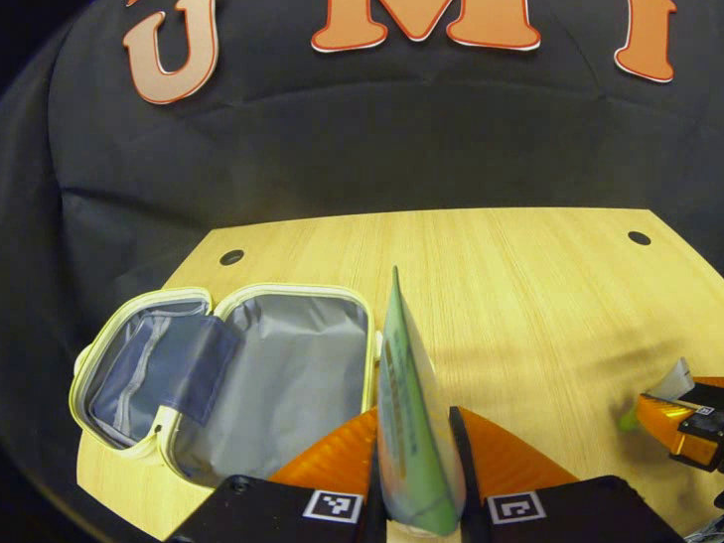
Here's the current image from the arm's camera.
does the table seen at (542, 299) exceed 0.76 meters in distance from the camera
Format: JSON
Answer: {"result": false}
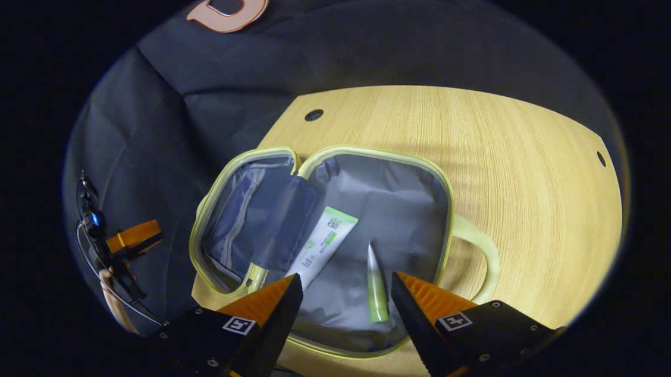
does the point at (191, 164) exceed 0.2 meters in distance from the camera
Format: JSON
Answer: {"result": true}
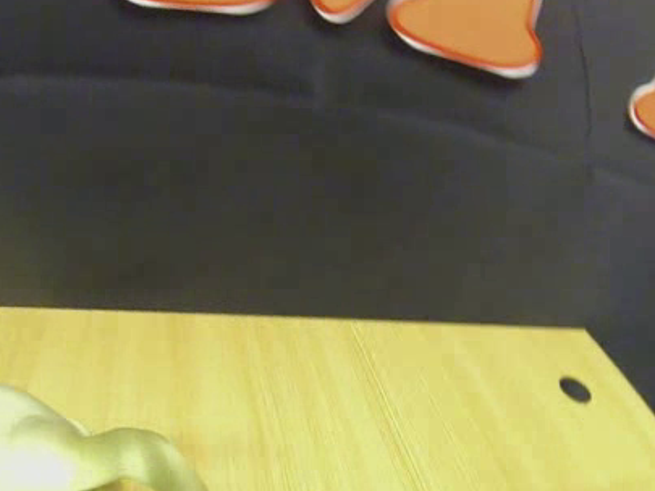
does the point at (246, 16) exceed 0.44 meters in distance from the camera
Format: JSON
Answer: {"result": false}
